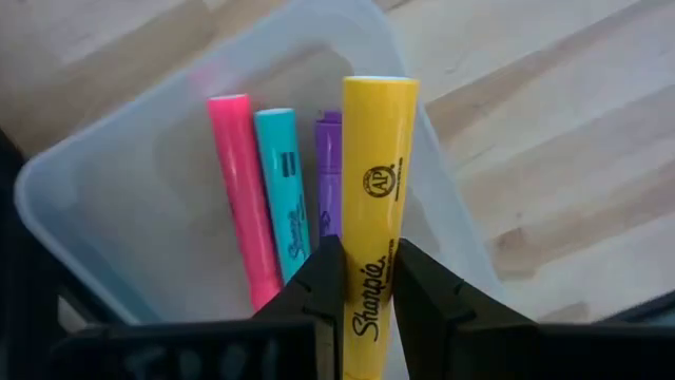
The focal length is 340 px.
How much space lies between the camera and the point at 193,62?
15.4 centimetres

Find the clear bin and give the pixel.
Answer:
(126, 201)

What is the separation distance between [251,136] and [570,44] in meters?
0.16

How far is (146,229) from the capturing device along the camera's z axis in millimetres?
182

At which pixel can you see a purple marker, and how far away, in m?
(329, 176), 0.155 m

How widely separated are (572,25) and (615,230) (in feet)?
0.41

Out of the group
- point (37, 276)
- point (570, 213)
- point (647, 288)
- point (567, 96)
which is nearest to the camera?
point (37, 276)

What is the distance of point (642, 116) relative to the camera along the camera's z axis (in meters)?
0.18

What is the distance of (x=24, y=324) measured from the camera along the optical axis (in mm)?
133

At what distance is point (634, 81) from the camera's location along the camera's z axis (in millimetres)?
172

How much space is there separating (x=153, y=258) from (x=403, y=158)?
0.16 m

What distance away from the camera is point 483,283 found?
0.21 meters

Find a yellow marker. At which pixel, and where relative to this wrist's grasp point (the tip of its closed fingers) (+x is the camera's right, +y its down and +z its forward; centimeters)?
(377, 190), offset (-0.1, -2.0, -2.4)

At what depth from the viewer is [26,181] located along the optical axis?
6.29 inches

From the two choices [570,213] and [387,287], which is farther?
[570,213]

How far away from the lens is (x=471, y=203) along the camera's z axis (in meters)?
0.19

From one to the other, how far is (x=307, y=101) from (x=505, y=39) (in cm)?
9.8

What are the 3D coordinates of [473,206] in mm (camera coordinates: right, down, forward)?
(75, 7, 192)

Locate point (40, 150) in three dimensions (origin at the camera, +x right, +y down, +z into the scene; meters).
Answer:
(-0.145, -0.021, 0.163)

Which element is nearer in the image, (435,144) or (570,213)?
(435,144)
